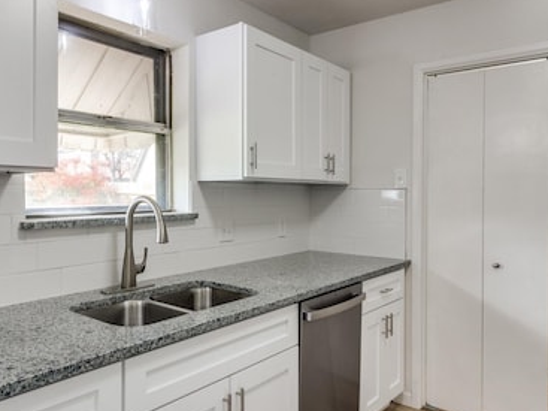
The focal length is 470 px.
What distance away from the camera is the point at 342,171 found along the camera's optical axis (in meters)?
3.07

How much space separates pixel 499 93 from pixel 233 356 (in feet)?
6.87

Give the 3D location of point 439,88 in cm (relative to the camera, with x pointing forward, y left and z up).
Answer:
(294, -95, 69)

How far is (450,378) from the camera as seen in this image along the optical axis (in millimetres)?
2958

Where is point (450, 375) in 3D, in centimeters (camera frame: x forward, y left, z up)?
(296, -99, -98)

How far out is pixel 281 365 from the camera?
1895 mm

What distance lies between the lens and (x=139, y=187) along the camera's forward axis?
2.24 meters

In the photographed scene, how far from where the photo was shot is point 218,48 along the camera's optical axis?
229cm

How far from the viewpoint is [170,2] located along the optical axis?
223cm

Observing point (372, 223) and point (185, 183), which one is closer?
point (185, 183)

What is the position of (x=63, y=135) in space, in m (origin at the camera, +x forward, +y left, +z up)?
(1.87, 0.89, 0.30)

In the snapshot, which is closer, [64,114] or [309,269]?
[64,114]

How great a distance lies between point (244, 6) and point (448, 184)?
62.1 inches

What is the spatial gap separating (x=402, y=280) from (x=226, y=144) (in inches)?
55.3

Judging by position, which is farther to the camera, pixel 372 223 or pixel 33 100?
pixel 372 223

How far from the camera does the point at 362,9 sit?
2.92 meters

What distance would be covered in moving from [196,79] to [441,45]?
4.88 feet

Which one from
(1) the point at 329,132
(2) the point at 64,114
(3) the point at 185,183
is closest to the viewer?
(2) the point at 64,114

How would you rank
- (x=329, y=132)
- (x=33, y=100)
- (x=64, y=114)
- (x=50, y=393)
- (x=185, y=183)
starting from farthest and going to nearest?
1. (x=329, y=132)
2. (x=185, y=183)
3. (x=64, y=114)
4. (x=33, y=100)
5. (x=50, y=393)

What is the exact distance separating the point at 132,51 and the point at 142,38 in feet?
0.27

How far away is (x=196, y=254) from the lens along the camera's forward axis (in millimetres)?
2381

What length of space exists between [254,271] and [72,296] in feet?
3.20

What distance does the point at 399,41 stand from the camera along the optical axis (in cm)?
303
